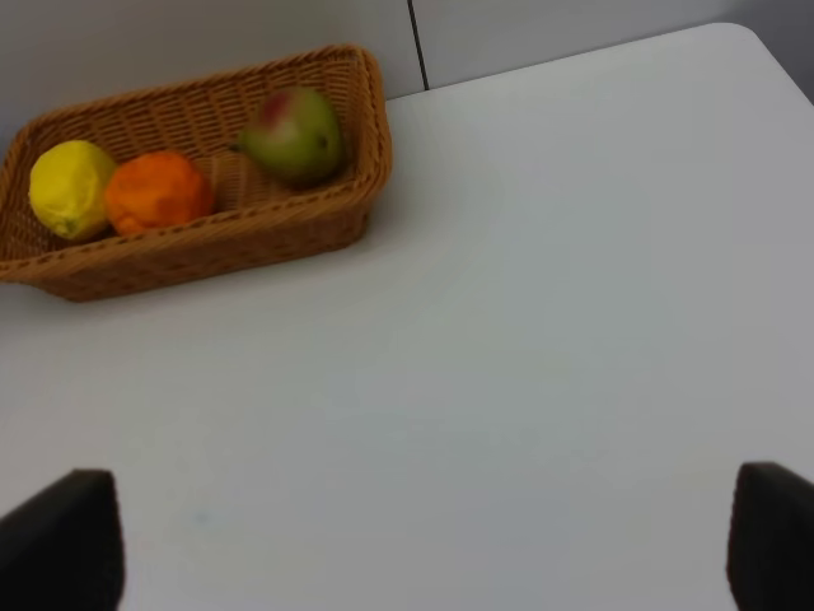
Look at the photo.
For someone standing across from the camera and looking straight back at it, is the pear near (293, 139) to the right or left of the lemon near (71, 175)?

left

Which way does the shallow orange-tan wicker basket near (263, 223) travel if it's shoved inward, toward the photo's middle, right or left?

right

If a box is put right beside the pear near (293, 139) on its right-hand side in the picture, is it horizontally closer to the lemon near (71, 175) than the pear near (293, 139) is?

no

